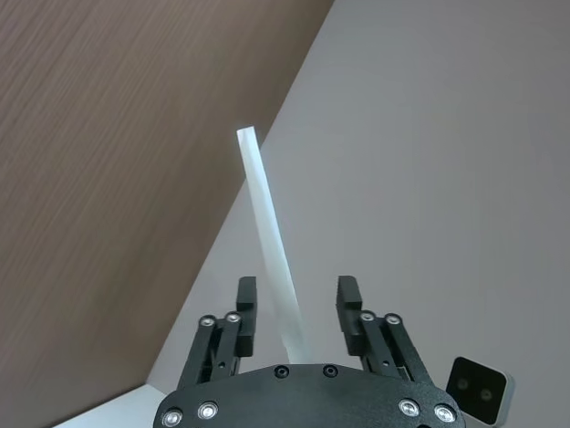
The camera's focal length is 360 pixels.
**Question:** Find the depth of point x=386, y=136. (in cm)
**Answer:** Approximately 78cm.

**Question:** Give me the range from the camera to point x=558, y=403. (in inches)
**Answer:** That's 24in.

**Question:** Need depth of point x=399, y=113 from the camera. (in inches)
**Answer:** Estimated at 31in.

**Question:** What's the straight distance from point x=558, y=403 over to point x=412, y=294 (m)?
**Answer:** Just about 0.29m.

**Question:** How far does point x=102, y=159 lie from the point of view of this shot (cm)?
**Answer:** Roughly 40cm from the viewpoint.

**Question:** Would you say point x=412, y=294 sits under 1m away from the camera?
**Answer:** Yep

